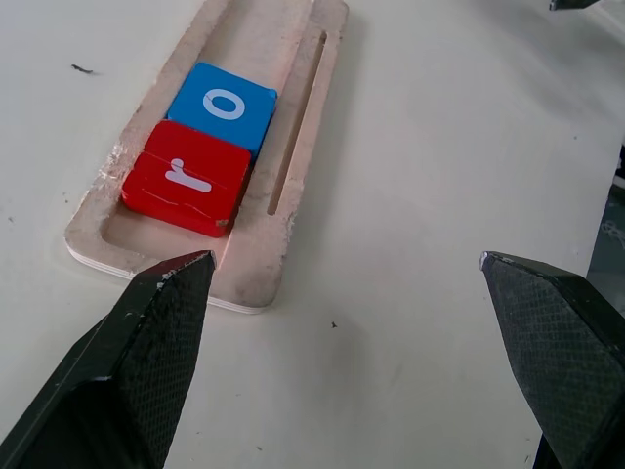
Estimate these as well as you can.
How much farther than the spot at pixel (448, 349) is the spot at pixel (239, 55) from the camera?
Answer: Estimated 1.0 inches.
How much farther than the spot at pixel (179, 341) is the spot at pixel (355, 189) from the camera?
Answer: Estimated 2.9 inches.
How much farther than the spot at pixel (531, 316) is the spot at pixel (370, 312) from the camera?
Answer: Estimated 2.0 inches.
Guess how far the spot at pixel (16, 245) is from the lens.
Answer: About 4.1 inches.
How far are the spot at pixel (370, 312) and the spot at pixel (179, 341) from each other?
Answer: ~2.8 inches
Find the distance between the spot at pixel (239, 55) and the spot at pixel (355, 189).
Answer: That's roughly 2.9 inches.
